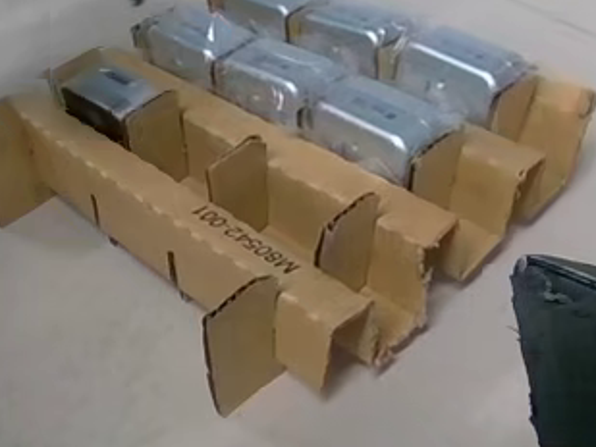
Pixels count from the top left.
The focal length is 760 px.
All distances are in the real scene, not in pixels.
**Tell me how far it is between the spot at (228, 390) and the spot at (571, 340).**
15.0 centimeters.

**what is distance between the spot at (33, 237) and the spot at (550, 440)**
24.4 centimeters.

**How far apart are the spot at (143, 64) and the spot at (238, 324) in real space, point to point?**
13.7 centimeters.

